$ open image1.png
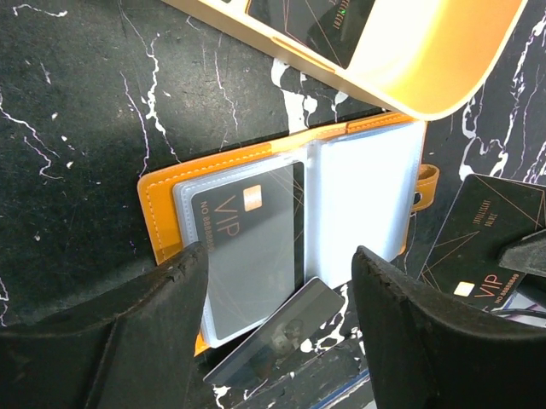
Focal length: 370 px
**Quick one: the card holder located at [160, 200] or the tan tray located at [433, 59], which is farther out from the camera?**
the tan tray

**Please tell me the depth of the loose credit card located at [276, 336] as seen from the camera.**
21.9 cm

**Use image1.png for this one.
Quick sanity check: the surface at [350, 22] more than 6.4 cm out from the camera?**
yes

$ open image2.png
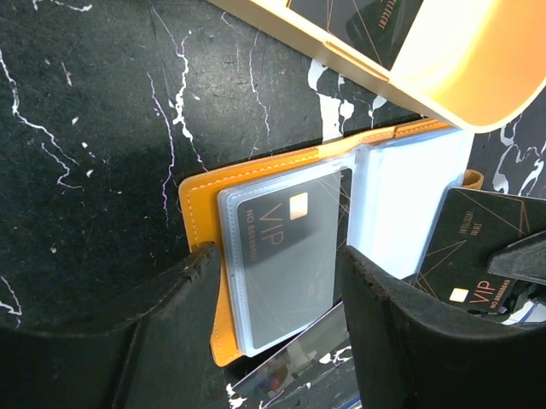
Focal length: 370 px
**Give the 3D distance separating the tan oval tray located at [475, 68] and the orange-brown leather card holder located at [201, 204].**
13.0 cm

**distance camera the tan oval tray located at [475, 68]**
15.6 cm

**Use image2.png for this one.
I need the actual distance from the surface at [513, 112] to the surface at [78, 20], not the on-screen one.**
14.9 cm

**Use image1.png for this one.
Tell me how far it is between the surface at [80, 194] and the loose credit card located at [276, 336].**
13.8 cm

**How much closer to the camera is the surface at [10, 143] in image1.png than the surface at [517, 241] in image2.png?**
7.6 cm

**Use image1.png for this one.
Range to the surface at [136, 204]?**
14.5 cm

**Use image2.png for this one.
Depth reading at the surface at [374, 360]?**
9.3 cm

